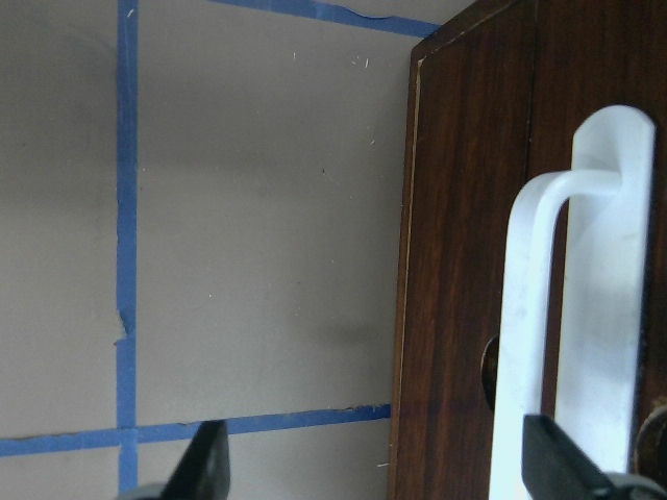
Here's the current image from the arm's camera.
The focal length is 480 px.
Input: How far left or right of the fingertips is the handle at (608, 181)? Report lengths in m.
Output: 0.070 meters to the right, more or less.
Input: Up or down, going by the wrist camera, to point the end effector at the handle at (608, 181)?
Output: Move the hand up.
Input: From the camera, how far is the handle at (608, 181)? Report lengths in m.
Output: The handle at (608, 181) sits about 0.145 meters away.
